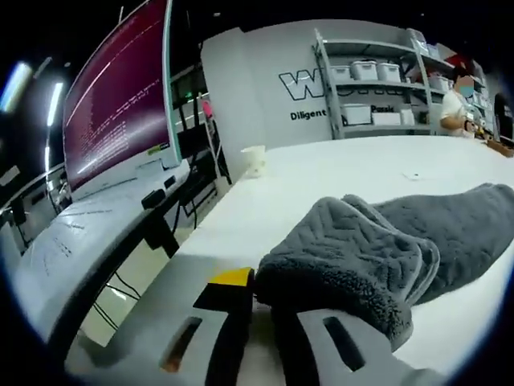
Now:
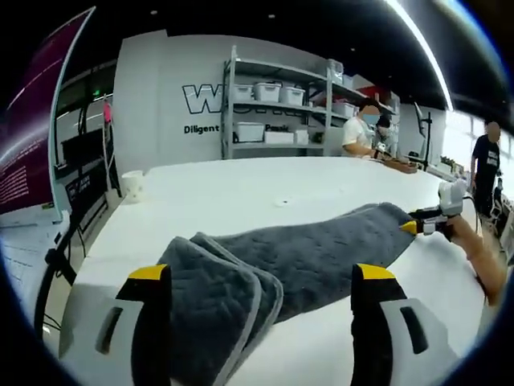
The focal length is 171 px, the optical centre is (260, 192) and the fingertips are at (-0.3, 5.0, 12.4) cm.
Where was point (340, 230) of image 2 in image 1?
[472, 205]
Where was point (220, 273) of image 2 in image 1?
[377, 235]
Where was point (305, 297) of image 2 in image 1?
[456, 270]
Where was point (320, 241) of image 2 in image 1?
[458, 214]
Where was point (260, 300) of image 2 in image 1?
[421, 261]
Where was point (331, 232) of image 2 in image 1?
[465, 206]
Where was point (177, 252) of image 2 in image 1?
[330, 209]
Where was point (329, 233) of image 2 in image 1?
[464, 207]
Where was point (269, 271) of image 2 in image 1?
[423, 238]
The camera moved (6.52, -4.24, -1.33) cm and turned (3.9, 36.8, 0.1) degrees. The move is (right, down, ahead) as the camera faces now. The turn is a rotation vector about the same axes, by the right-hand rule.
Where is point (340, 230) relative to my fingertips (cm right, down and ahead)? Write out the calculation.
Match in image 1: (472, 205)
Lens distortion: too large to triangulate
Depth by eye ≈ 31.1 cm
Right of the camera ≈ 16.2 cm
Down from the camera ≈ 7.6 cm
Offset = (right, down, depth) - fingertips = (16.2, 7.6, 31.1) - (-0.3, 5.0, 12.4) = (16.5, 2.6, 18.7) cm
Would the fingertips close on that exact spot? no
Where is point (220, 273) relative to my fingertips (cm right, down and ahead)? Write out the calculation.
Match in image 1: (377, 235)
Lens distortion: too large to triangulate
Depth by eye ≈ 19.7 cm
Right of the camera ≈ -5.1 cm
Down from the camera ≈ 10.2 cm
Offset = (right, down, depth) - fingertips = (-5.1, 10.2, 19.7) - (-0.3, 5.0, 12.4) = (-4.8, 5.2, 7.3) cm
Would the fingertips close on that exact spot? no
